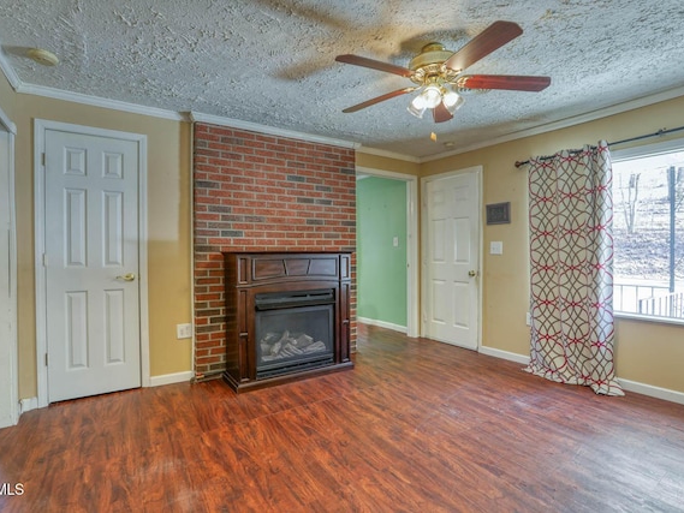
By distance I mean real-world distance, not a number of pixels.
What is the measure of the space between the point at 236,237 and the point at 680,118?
3.45 metres

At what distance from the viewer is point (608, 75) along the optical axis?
2.38m

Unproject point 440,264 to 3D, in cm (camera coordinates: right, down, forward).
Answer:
(115, 10, 431)

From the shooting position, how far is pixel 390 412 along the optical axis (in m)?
2.48

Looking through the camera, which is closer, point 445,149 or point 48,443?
point 48,443

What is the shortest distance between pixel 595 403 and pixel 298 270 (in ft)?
7.93

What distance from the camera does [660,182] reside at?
274 centimetres

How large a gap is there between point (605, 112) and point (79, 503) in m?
4.13

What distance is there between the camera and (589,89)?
259 centimetres

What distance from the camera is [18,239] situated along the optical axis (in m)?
2.49

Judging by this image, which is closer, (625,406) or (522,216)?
(625,406)

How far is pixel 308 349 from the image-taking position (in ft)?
10.8

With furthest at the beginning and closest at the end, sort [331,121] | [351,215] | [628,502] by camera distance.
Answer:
[351,215]
[331,121]
[628,502]

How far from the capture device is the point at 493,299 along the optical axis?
3.77 meters

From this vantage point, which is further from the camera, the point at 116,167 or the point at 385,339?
the point at 385,339

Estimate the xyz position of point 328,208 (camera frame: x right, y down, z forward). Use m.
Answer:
(-0.13, -0.49, 3.80)

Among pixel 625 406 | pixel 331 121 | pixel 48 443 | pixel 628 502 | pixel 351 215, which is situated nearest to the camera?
pixel 628 502

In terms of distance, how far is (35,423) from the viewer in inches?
92.4

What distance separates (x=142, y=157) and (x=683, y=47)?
3580 mm

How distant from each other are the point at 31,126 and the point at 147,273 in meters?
1.23

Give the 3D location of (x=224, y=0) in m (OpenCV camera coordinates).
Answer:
(-0.53, -1.15, 1.67)

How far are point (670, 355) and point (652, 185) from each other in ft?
4.09

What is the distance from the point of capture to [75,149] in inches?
105
